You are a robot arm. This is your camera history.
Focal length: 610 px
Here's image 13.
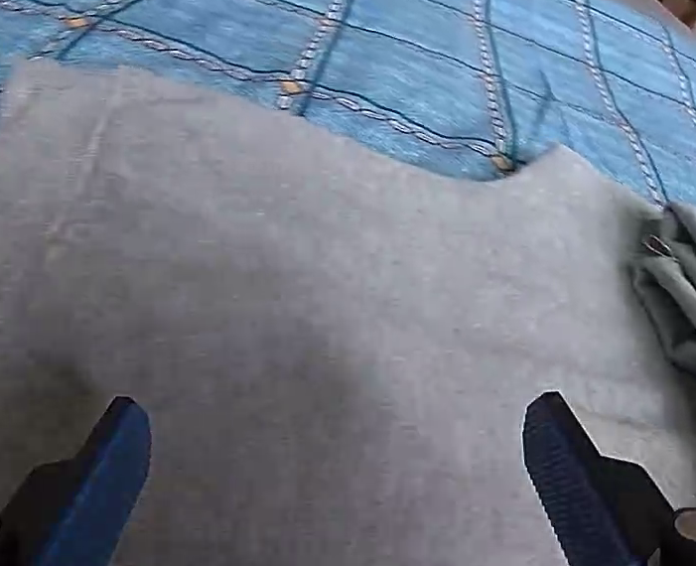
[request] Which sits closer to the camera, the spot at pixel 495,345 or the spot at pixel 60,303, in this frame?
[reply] The spot at pixel 60,303
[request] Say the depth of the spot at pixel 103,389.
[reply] 148 millimeters
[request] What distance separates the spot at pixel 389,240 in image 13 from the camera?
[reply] 236 millimeters
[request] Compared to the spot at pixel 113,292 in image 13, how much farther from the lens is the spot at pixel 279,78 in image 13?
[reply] 167 millimeters
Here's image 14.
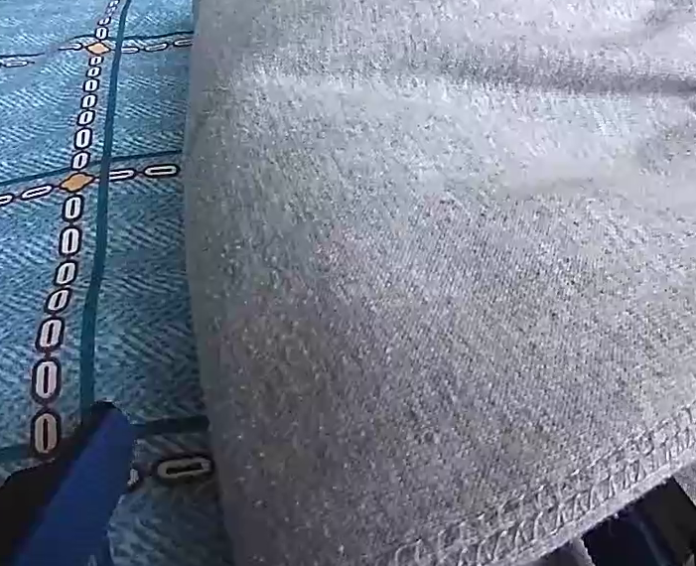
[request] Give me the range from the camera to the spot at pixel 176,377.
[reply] 149 millimeters
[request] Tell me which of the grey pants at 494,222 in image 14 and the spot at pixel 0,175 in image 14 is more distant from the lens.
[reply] The spot at pixel 0,175 in image 14
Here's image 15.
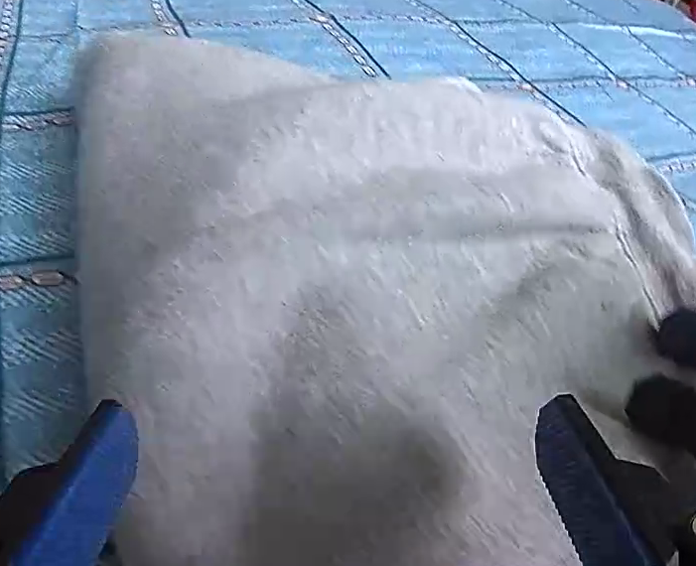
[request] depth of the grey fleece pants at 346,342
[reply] 157 millimeters
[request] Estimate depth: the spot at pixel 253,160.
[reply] 191 millimeters
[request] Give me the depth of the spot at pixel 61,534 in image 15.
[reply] 77 millimeters
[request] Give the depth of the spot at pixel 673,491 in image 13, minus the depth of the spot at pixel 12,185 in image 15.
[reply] -59 millimeters
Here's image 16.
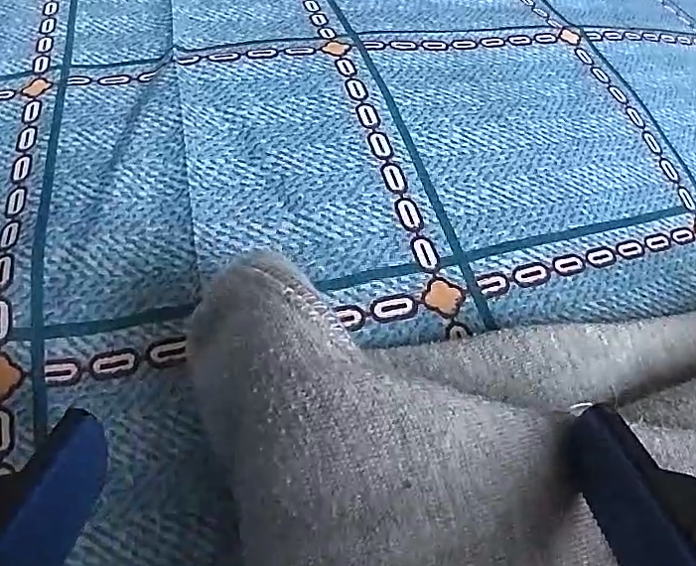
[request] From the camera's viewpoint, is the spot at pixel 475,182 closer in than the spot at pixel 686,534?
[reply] No
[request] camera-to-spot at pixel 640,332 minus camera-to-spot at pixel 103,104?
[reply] -55 millimeters
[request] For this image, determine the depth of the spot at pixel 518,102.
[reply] 251 millimeters
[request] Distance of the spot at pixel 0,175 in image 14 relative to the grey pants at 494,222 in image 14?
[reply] 199 millimeters
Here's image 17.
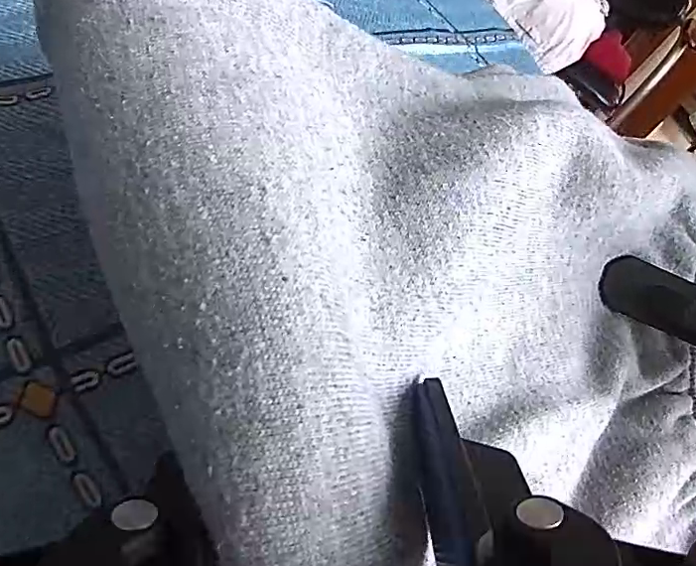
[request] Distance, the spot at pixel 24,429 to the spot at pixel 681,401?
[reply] 215 millimeters
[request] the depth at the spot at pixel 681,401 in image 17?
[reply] 188 millimeters
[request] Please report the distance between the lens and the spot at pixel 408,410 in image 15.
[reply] 145 millimeters
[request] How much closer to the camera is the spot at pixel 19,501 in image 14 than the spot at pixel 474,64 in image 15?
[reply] 397 millimeters
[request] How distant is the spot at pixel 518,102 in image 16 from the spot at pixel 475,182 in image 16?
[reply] 61 millimeters
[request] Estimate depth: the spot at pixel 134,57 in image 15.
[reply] 244 millimeters
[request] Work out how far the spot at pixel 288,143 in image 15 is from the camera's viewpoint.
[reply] 200 millimeters
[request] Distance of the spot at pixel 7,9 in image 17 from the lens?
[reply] 252 millimeters
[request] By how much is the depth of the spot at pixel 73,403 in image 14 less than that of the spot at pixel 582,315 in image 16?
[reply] 49 millimeters
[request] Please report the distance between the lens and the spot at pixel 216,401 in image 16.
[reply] 120 millimeters
